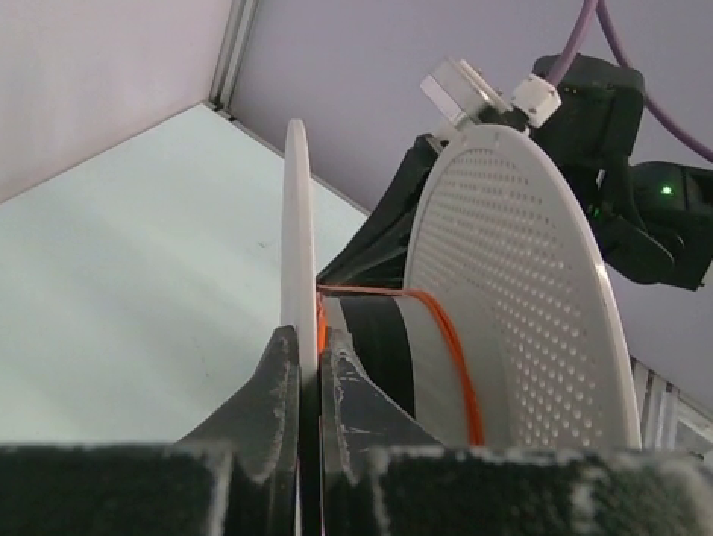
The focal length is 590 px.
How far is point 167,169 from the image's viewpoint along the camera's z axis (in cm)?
78.0

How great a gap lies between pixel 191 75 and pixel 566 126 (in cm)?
64.5

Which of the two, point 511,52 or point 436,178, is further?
point 511,52

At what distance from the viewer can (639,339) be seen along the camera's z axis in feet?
2.84

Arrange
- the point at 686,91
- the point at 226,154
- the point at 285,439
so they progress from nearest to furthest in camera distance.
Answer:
the point at 285,439, the point at 686,91, the point at 226,154

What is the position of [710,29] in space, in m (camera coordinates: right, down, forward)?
(0.372, -0.251, 0.643)

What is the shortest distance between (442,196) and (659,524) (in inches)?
8.23

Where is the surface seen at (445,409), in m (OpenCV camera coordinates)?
(0.026, 0.042, 0.176)

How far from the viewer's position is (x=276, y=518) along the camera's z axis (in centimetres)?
4.9

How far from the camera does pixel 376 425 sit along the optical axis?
3.39 inches

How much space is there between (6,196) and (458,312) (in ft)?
2.07

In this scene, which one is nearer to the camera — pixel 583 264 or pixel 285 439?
pixel 285 439

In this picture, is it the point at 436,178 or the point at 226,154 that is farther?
the point at 226,154

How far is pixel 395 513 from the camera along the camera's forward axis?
1.28 inches

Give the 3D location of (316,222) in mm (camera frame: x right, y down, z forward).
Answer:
(-57, -63, 824)

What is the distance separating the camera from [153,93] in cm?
80.4

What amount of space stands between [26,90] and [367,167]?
0.49m

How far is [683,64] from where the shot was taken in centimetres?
66.9

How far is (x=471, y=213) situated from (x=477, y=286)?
2.7 cm

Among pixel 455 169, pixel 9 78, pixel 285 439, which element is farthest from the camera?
pixel 9 78

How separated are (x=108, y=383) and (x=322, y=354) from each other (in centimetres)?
49.6

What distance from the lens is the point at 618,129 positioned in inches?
14.94

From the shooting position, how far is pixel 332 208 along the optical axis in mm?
856
